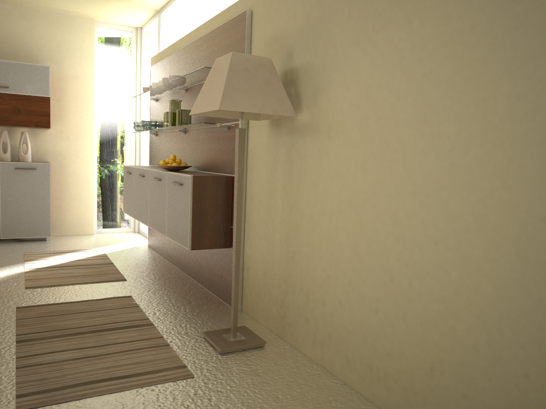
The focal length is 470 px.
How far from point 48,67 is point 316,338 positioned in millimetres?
5109

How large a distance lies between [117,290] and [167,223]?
0.72 metres

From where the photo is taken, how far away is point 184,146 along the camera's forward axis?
4.72 m

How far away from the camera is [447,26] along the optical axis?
6.26 feet

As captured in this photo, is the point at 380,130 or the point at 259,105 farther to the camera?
the point at 259,105

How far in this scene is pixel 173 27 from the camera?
5533 mm

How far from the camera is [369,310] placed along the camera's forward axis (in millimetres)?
2343

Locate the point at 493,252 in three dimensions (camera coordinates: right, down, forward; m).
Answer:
(0.81, 0.17, 1.73)

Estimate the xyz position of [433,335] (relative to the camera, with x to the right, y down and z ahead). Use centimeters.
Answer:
(67, 55, 199)

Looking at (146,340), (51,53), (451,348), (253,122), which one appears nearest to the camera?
(451,348)

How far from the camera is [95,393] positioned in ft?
7.61

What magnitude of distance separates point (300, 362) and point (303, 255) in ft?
2.06

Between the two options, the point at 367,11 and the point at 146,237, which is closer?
the point at 367,11

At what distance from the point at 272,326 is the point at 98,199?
4.51 metres

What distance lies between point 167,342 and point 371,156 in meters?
1.73

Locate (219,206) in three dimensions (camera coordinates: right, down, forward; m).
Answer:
(-0.41, 0.02, 3.66)

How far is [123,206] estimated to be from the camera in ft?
18.6

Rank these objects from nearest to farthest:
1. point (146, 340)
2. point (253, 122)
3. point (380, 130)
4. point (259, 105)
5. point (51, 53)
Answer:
point (380, 130) < point (259, 105) < point (146, 340) < point (253, 122) < point (51, 53)

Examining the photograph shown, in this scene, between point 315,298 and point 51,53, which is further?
point 51,53

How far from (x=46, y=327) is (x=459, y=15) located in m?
3.03

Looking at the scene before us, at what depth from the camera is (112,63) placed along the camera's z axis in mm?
6746

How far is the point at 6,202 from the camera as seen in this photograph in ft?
19.3

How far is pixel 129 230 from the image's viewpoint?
709 centimetres
